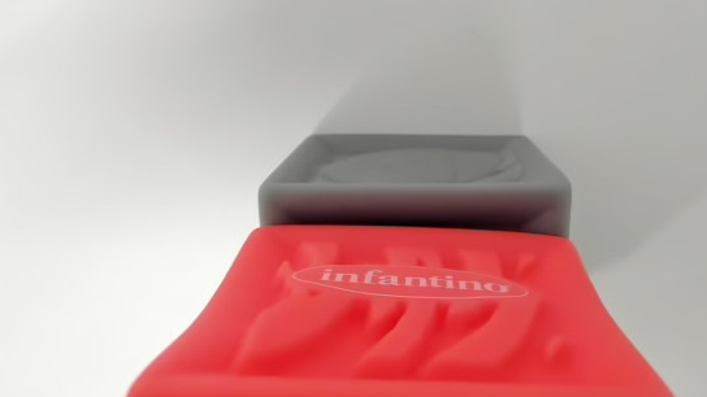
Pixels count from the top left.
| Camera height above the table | 16.2 centimetres. |
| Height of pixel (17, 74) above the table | 0.0 centimetres. |
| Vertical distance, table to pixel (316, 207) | 5.2 centimetres. |
